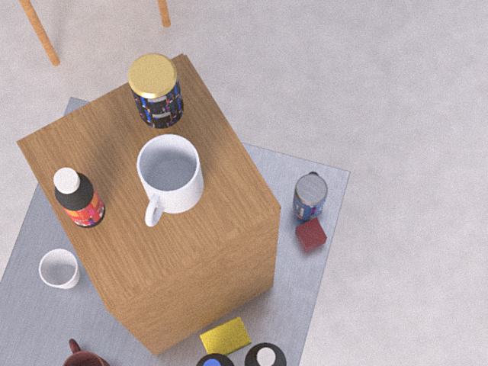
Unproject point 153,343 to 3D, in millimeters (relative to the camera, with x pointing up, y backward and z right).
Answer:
(-298, -1595, -168)

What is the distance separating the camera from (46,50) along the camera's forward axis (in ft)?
8.76

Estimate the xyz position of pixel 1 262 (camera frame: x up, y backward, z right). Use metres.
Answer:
(-0.240, -2.582, -0.728)

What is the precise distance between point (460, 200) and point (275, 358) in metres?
1.31

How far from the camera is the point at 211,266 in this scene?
129.0 cm

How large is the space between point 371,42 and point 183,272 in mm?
1738

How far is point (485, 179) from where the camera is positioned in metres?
2.64

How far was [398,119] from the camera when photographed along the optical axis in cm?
270.3

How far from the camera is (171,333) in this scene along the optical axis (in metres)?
1.60

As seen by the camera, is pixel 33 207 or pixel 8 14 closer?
pixel 33 207

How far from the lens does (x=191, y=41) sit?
9.170ft

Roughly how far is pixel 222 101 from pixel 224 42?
0.686 ft

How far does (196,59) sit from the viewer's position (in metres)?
2.77

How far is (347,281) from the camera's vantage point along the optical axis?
2.55 metres

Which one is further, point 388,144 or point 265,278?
point 388,144

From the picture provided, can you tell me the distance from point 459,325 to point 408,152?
1.802 feet

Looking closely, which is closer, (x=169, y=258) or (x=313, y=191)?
(x=169, y=258)
